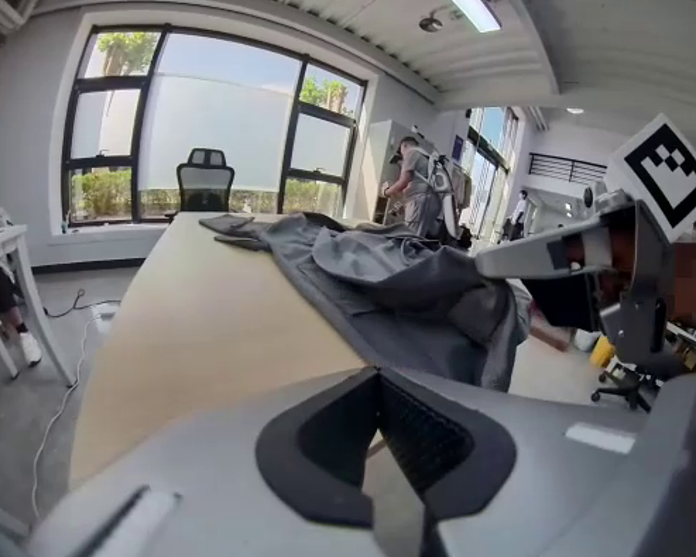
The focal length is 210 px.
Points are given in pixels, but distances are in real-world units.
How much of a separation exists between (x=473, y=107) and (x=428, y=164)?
1.95m

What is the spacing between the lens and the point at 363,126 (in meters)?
2.48

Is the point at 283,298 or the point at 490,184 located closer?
the point at 283,298

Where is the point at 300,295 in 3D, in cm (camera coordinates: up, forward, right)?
(-2.4, 30.5, -6.9)

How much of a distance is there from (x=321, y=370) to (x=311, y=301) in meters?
0.12

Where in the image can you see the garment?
(388, 277)

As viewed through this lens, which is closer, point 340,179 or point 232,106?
point 232,106

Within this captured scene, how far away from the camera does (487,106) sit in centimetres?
210.9

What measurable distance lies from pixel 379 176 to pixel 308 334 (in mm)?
2498

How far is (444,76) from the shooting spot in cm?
209.7

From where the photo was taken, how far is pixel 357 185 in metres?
2.70

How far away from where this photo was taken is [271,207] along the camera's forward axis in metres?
2.60

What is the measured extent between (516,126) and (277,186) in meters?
7.29

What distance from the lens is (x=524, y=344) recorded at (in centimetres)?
149.9

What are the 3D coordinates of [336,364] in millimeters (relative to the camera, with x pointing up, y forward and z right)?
(-81, 194, -11)

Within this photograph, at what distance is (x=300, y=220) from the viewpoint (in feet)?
2.39

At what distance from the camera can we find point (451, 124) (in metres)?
3.08

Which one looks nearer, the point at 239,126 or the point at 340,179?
the point at 239,126
